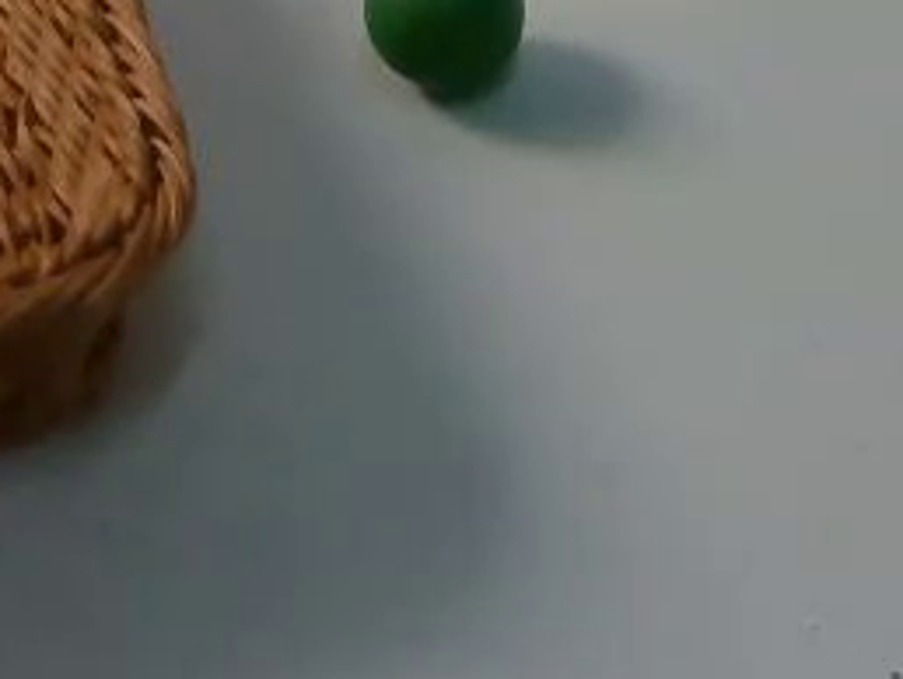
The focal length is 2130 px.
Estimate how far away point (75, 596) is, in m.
0.472
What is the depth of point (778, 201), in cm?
56.3
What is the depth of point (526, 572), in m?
0.479
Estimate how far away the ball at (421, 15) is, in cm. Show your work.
Physical size ≈ 4.2 cm
Endpoints: (365, 15), (523, 15)
Size in pixels = 523 - 365 = 158 px
Distance from the camera = focal length × physical size / size in pixels = 2130 × 4.2 / 158 = 56.6 cm
